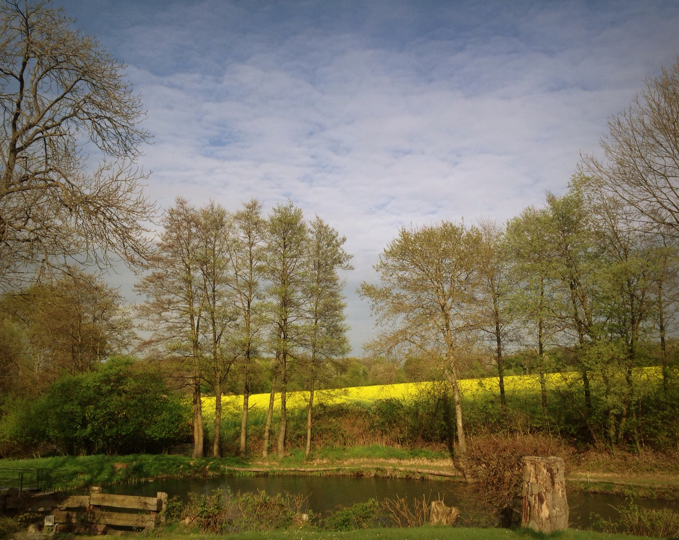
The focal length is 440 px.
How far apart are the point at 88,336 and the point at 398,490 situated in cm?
2163

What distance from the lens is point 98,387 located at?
23.7m

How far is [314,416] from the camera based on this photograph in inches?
1120

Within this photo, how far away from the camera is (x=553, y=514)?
8867 mm

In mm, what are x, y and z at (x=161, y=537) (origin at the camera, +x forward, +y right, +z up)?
(9711, -3930, -5904)

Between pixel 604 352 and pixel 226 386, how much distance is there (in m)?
19.8

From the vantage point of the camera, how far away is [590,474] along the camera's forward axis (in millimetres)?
18500

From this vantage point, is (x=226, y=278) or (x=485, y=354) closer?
(x=485, y=354)

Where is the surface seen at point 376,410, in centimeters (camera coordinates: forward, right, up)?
(2794, 236, -893)

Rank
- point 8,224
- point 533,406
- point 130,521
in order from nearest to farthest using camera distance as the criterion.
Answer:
point 8,224, point 130,521, point 533,406

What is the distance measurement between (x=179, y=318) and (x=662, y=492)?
23.3 meters

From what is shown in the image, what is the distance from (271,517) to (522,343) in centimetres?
1629

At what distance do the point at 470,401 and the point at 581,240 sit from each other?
10.9 metres

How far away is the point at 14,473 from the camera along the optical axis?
701 inches

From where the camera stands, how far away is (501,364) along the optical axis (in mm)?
23547

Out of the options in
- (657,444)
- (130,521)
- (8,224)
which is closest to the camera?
(8,224)

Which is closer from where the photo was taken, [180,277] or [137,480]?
[137,480]

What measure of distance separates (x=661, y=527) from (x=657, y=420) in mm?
10930

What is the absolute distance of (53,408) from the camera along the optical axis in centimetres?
2291

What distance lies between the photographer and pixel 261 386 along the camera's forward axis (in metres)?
40.5

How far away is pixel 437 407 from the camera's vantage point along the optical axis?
2514 centimetres

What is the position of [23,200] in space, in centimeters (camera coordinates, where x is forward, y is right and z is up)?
(689, -495, 108)
